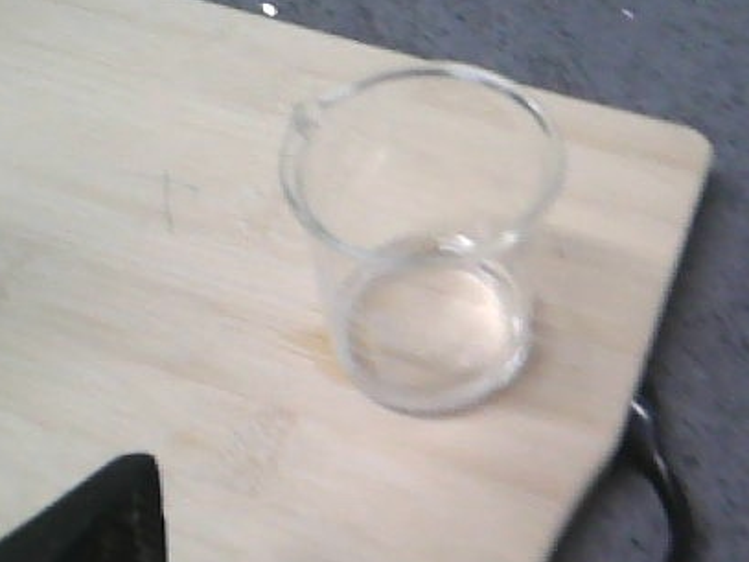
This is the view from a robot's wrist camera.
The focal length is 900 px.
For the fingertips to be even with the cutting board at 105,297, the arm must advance ten centimetres.
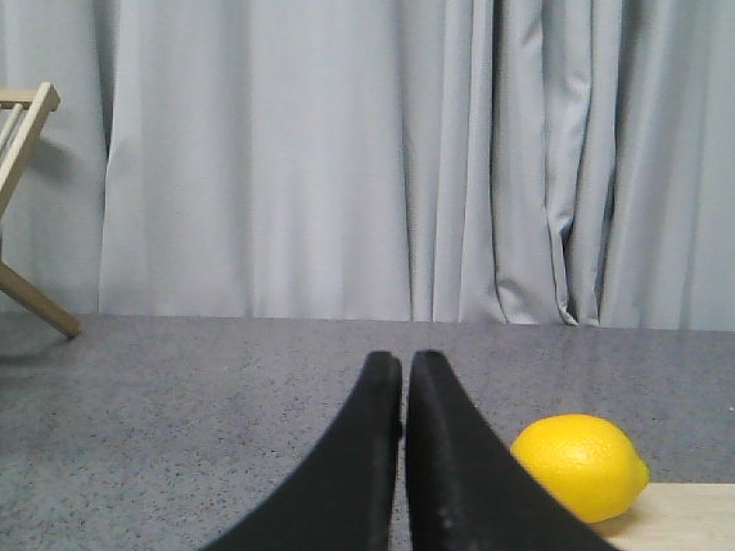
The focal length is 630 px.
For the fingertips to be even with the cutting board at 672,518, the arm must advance twenty-three centimetres.
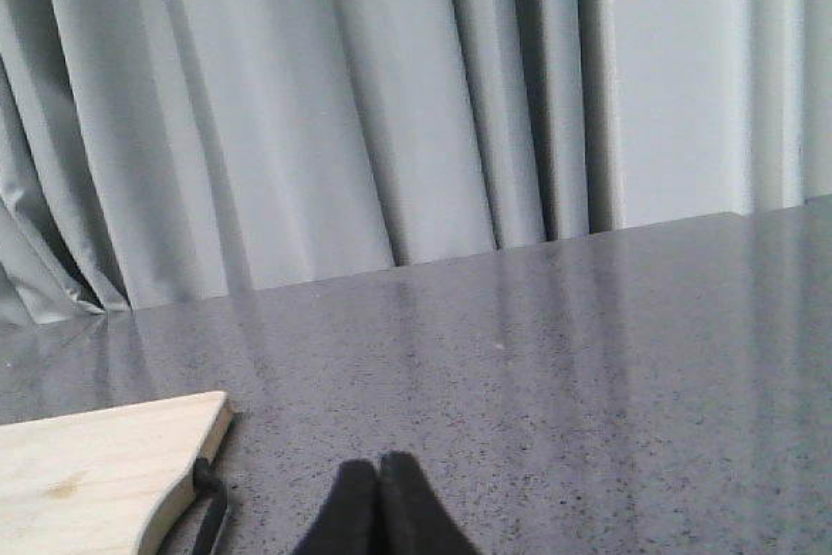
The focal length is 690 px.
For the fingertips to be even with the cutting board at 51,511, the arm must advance eighteen centimetres.
